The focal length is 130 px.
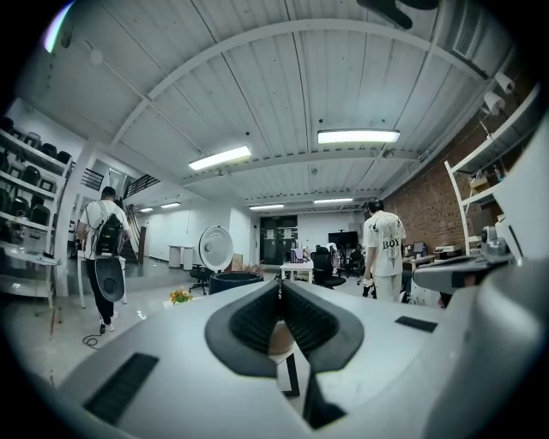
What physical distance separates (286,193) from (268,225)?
5.443ft

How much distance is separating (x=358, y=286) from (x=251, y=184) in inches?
160.75

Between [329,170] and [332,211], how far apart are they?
2.320 m

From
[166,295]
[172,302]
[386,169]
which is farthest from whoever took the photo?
[386,169]

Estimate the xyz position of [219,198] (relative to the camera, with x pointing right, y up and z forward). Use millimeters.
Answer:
(-1933, 663, 4036)

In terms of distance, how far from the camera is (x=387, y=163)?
2.395m

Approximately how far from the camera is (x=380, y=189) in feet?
12.077

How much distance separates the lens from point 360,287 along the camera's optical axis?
9.224 feet

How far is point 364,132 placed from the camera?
1.305 m

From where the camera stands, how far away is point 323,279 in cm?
235.3

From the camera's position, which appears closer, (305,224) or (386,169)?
(386,169)

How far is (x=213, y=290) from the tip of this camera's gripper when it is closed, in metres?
0.562

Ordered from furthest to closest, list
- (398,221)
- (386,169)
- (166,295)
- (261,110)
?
(386,169)
(166,295)
(261,110)
(398,221)

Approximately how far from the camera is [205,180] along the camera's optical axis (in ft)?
9.391

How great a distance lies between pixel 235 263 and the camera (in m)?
3.603

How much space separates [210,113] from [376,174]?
153.08 inches

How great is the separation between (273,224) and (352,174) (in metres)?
3.378

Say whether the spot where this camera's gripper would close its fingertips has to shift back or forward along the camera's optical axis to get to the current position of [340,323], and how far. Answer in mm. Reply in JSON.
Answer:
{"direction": "back", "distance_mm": 54}

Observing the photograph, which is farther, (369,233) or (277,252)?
(277,252)

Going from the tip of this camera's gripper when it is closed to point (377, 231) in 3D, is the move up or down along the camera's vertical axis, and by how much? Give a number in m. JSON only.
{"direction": "down", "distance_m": 0.088}

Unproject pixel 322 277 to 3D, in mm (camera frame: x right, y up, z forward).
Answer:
(885, -1180, 2391)

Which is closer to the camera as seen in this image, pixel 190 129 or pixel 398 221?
pixel 398 221

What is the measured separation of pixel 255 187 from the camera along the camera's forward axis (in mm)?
3747

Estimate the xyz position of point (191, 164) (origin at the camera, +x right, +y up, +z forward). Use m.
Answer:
(-1.479, 0.937, 1.896)

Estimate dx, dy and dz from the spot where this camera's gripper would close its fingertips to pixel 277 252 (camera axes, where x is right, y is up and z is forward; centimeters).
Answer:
(-1.9, -126.5, 480.7)

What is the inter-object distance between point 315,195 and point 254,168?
7.767 ft

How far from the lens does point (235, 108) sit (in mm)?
1403
